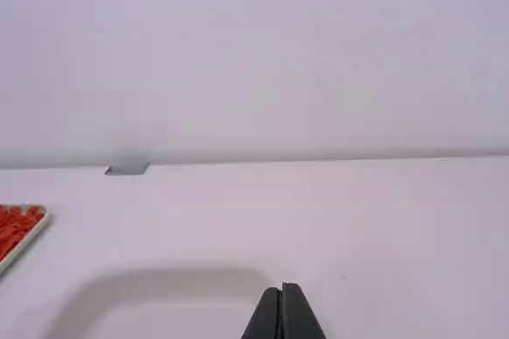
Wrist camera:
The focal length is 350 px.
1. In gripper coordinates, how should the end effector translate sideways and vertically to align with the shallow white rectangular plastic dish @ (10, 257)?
Move the gripper 11.8 inches left and 6.7 inches down.
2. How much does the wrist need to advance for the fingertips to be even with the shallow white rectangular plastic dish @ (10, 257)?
9.1 inches along the approach axis.
